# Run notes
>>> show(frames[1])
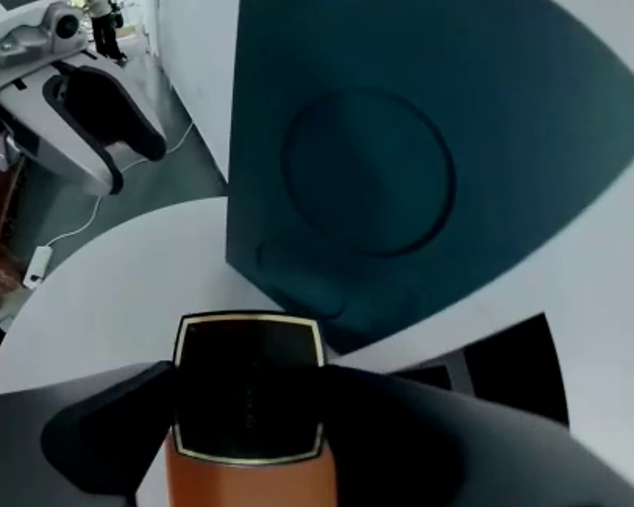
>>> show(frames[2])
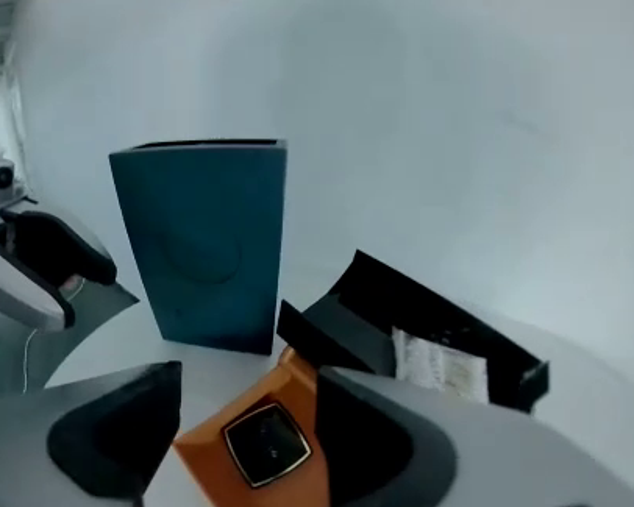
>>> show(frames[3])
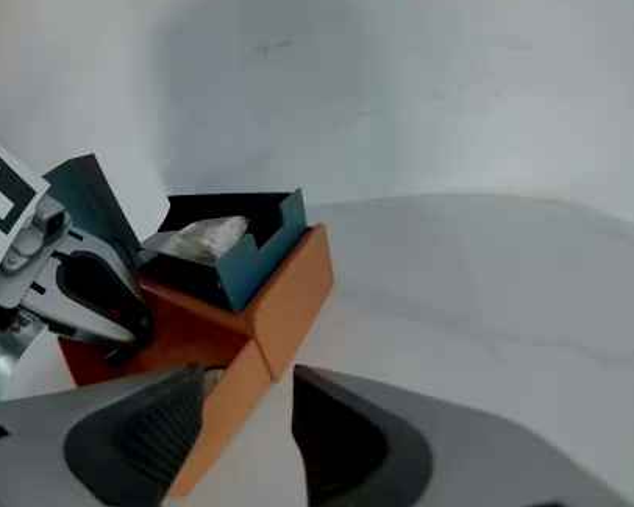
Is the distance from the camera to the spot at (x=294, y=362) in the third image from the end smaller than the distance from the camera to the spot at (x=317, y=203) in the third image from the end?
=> Yes
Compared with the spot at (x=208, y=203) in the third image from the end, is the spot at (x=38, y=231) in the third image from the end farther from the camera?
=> Yes
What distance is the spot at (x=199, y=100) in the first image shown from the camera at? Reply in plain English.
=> The range from the camera to the spot at (x=199, y=100) in the first image shown is 1245 millimeters.
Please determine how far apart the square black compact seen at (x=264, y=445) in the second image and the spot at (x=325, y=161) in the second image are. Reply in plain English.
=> The straight-line distance between the square black compact seen at (x=264, y=445) in the second image and the spot at (x=325, y=161) in the second image is 414 millimeters.
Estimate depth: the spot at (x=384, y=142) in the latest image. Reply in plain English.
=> The camera is separated from the spot at (x=384, y=142) in the latest image by 408 millimeters.
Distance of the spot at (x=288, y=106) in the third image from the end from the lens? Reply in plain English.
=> Along the camera's viewing axis, the spot at (x=288, y=106) in the third image from the end is 97 millimeters out.
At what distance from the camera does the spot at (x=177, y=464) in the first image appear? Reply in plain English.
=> The depth at the spot at (x=177, y=464) in the first image is 88 millimeters.
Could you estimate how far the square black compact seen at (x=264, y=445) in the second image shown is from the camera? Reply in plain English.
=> The square black compact seen at (x=264, y=445) in the second image shown has a depth from the camera of 173 millimeters.
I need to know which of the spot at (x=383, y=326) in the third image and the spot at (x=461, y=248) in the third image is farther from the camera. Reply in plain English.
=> Between the spot at (x=383, y=326) in the third image and the spot at (x=461, y=248) in the third image, the more distant from the lens is the spot at (x=461, y=248) in the third image.
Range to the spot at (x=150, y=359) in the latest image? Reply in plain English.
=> Along the camera's viewing axis, the spot at (x=150, y=359) in the latest image is 205 millimeters out.
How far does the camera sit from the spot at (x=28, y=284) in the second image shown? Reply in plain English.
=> The depth of the spot at (x=28, y=284) in the second image shown is 68 millimeters.
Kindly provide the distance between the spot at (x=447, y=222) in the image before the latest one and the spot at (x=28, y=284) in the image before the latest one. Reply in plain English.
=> Between the spot at (x=447, y=222) in the image before the latest one and the spot at (x=28, y=284) in the image before the latest one, the distance is 496 millimeters.
